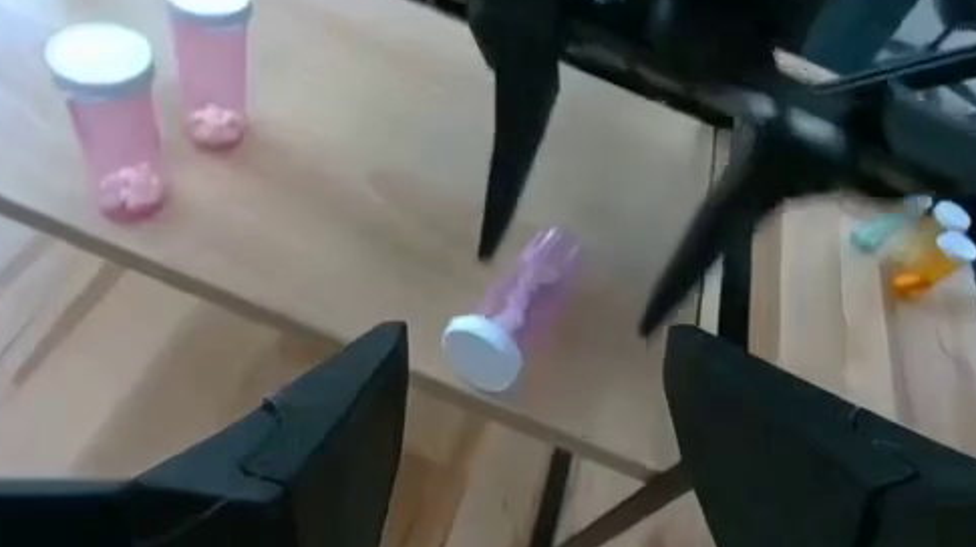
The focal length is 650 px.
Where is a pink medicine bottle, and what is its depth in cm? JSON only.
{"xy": [488, 340], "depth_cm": 20.9}
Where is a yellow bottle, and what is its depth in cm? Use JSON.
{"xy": [952, 254], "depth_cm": 48.1}
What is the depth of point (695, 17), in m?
0.192
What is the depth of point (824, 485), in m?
0.065
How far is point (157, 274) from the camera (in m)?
0.216
